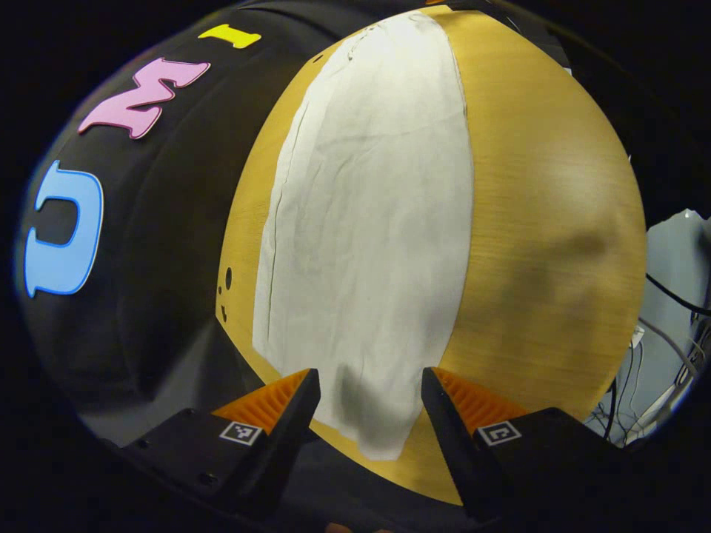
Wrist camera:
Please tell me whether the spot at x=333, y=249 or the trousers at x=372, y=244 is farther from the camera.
The spot at x=333, y=249

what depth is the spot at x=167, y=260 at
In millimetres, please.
473 millimetres

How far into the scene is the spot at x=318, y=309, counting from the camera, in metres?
0.226 metres

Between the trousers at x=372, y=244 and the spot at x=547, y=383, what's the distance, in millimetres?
164 millimetres

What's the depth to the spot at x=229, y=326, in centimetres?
49.7 centimetres

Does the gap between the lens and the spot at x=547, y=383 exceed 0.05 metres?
Yes

